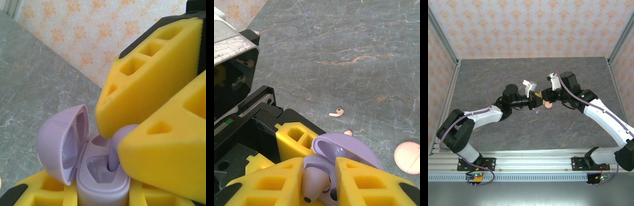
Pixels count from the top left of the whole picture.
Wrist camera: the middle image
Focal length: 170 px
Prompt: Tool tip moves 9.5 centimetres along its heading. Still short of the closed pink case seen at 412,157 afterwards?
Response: Yep.

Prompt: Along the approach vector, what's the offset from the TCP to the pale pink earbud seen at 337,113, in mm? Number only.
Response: 234

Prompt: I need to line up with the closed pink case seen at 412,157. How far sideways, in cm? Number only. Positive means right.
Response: 14.4

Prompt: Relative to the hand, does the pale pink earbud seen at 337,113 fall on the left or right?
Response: right

